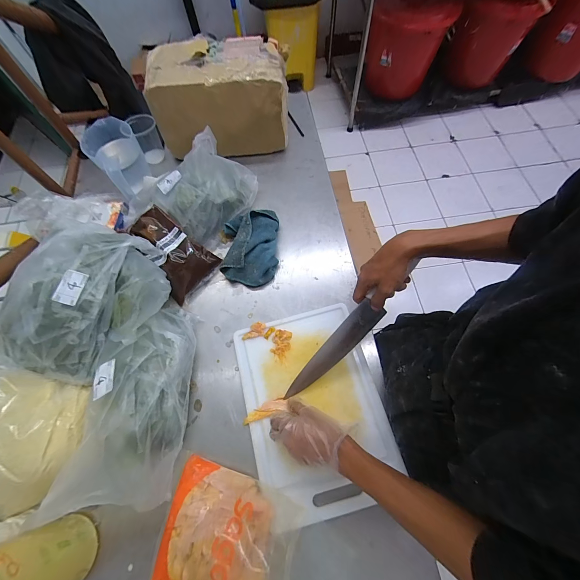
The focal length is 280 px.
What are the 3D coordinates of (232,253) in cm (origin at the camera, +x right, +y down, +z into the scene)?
(-12.7, -8.0, 61.9)

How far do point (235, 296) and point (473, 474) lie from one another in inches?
19.52

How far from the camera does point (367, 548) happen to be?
1.481 ft

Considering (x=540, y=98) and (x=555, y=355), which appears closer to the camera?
(x=555, y=355)

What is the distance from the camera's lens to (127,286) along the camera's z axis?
20.13 inches

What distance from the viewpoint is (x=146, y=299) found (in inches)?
21.16

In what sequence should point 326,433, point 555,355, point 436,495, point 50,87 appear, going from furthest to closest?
point 50,87 → point 326,433 → point 436,495 → point 555,355

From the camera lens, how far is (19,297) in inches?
19.75

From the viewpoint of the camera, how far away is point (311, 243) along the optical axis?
68.0 centimetres

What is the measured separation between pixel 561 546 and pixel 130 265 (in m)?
0.667

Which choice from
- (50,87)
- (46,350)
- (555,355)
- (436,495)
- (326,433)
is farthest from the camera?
(50,87)

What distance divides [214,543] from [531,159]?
98.46 inches

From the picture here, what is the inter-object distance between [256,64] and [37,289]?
0.659 m

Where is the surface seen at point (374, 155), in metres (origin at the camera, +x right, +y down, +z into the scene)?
(0.560, -0.895, 1.862)

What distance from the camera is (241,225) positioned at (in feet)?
2.160

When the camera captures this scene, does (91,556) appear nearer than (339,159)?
Yes

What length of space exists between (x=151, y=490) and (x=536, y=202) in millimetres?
2255

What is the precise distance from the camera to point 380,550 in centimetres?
45.1

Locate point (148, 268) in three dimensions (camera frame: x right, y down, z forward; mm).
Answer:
(-290, -44, 574)

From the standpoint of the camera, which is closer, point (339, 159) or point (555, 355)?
point (555, 355)

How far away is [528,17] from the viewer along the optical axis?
5.454 ft

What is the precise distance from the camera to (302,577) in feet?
1.351

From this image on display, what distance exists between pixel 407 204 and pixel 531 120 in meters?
1.213
